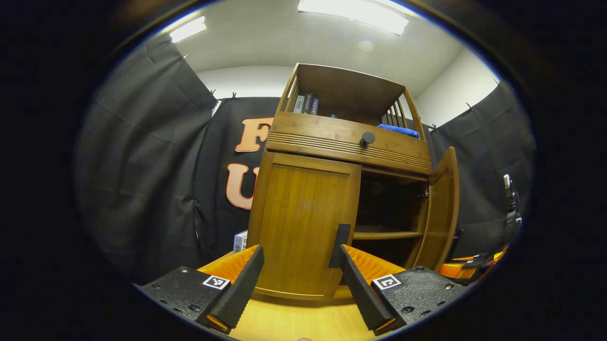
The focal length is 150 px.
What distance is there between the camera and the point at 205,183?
35.82 inches

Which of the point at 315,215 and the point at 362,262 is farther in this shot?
the point at 315,215

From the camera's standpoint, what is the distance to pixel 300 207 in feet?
1.239

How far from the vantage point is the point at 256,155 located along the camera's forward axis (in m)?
0.971

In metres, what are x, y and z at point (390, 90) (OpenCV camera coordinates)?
(0.491, -0.528, 0.626)

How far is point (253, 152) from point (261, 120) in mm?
280

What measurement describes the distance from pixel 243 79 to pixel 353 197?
2.133m

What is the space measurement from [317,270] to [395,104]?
1016 mm

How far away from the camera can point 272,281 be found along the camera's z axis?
33.0 centimetres

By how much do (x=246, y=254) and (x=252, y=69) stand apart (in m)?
2.420

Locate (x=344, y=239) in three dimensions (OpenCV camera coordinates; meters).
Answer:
(0.108, 0.190, 0.339)

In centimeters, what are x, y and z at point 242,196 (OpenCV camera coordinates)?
(-39.3, 17.4, 93.4)

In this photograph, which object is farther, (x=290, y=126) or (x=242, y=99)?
(x=242, y=99)

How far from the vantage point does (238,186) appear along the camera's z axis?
94.4cm

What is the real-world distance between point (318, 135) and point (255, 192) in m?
0.252

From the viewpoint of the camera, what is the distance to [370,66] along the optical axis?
55.25 inches

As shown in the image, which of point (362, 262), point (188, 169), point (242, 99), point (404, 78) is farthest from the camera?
point (404, 78)

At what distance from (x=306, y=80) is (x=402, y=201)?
34.16 inches

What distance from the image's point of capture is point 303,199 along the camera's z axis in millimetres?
382

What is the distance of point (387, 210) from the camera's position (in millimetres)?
647

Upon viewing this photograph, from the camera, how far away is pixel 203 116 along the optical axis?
0.917 metres

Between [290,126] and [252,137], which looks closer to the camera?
[290,126]

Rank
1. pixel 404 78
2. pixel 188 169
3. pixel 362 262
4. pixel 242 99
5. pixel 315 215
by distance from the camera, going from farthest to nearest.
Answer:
pixel 404 78 > pixel 242 99 > pixel 188 169 > pixel 315 215 > pixel 362 262
